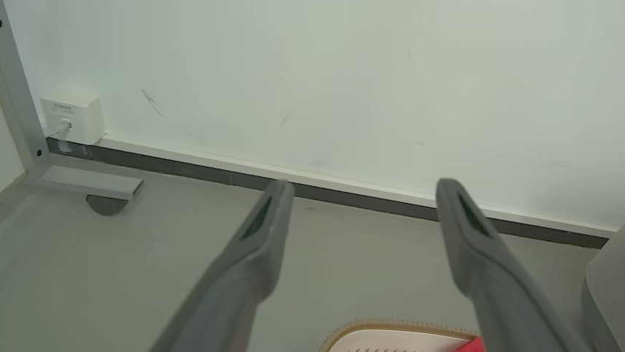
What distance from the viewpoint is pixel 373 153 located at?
74.5 cm

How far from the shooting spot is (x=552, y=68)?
584mm

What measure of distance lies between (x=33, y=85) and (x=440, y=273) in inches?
35.59

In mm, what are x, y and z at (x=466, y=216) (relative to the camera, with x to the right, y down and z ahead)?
(39, 10, 87)

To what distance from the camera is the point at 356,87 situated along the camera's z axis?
26.06 inches

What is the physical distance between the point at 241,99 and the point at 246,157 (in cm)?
13.7

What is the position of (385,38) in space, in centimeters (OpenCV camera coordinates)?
(12.8, -24.1, 60.1)

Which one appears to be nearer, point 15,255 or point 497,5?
point 497,5

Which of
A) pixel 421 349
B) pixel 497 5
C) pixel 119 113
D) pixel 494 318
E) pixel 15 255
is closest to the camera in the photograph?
pixel 494 318

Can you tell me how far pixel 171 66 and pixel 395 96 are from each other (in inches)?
16.79

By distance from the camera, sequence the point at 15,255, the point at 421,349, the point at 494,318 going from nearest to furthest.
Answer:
the point at 494,318 < the point at 421,349 < the point at 15,255

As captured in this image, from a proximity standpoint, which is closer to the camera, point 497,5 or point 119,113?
point 497,5

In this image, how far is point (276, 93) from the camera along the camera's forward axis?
0.693 m

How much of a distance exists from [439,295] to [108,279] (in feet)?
1.910

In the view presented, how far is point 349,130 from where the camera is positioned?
720 millimetres

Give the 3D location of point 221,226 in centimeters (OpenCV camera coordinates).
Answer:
(-17.9, 9.9, 74.4)

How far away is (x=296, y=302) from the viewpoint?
0.628 meters

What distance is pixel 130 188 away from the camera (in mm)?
682

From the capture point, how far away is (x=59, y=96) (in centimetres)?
72.3

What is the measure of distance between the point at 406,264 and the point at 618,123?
1.679ft

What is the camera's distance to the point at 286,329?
0.588 meters

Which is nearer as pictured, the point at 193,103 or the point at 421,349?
the point at 421,349

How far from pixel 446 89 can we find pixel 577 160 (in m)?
0.339
